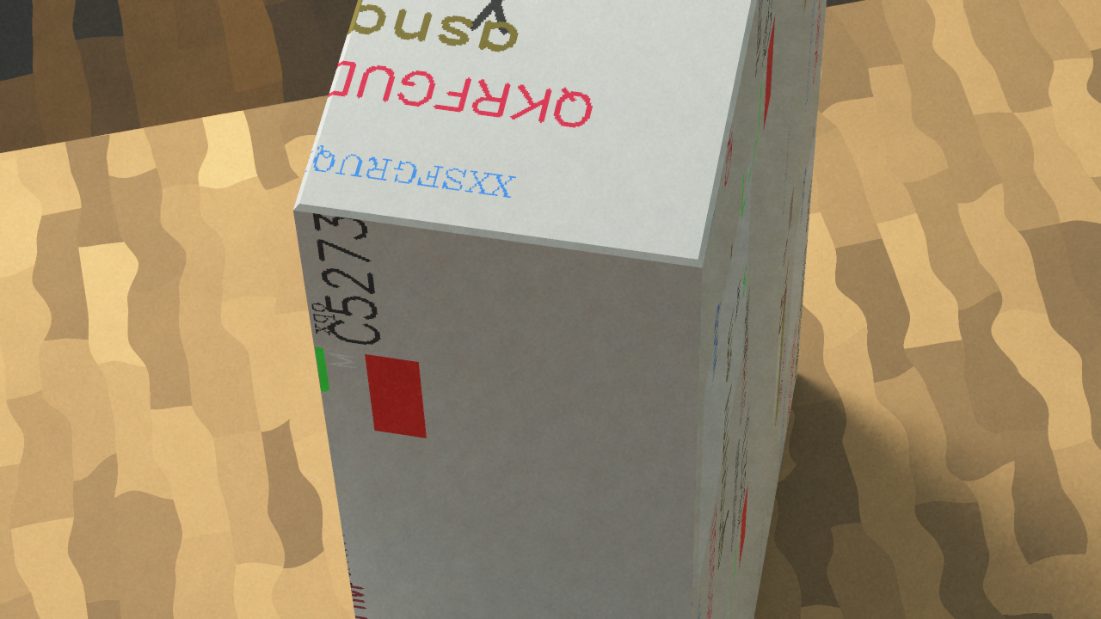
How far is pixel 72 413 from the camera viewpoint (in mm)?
772

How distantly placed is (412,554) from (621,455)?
5.5 centimetres

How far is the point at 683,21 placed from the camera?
0.453 meters

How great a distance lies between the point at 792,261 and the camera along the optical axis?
672mm

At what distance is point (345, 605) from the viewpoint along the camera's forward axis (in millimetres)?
736

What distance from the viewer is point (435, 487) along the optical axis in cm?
48.9

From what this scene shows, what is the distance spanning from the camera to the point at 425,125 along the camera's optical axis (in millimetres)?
442

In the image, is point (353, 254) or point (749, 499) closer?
point (353, 254)

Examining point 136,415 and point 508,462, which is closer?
point 508,462

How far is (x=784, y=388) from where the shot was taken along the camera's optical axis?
2.362ft

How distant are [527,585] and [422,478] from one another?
0.034 metres

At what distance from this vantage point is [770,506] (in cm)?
73.2

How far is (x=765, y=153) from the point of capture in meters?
0.528

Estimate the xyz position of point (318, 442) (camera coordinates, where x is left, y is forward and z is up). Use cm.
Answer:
(6.0, 76.5, -3.4)

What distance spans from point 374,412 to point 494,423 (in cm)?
2.0

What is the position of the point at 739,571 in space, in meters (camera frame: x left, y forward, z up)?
(-0.041, 0.635, -0.056)

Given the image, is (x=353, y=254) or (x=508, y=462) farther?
(x=508, y=462)

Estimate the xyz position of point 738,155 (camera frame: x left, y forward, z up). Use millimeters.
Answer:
(-30, 464, 24)

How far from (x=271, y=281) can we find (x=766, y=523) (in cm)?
15.8

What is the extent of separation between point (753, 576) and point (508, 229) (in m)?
0.286

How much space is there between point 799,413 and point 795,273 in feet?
0.275

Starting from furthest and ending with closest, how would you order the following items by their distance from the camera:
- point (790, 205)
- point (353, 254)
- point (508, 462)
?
point (790, 205) > point (508, 462) > point (353, 254)

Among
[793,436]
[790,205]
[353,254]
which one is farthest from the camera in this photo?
[793,436]
